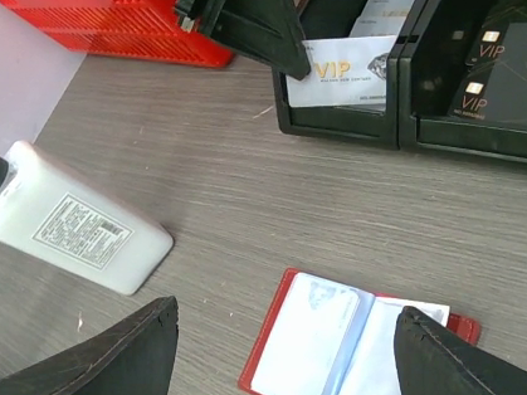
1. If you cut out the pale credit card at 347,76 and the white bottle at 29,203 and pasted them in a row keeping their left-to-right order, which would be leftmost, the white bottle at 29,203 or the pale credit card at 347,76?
the white bottle
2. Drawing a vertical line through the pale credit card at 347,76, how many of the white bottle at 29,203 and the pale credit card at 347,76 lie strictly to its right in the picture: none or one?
none
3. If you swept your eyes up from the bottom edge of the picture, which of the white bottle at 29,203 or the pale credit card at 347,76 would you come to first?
the white bottle
